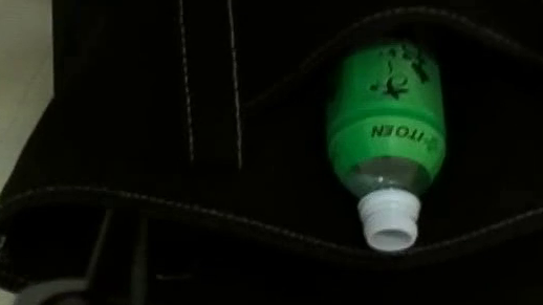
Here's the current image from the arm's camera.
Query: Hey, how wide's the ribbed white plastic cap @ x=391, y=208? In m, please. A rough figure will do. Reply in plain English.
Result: In reality, the ribbed white plastic cap @ x=391, y=208 is 0.03 m wide.
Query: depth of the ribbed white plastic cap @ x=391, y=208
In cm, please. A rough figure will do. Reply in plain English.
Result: The estimated depth of the ribbed white plastic cap @ x=391, y=208 from the camera is 40 cm.
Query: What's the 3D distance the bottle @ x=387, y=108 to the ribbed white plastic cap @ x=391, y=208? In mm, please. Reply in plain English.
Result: From the bottle @ x=387, y=108 to the ribbed white plastic cap @ x=391, y=208 it is 55 mm.
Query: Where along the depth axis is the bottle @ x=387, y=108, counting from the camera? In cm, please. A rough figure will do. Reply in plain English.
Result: The camera is separated from the bottle @ x=387, y=108 by 41 cm.
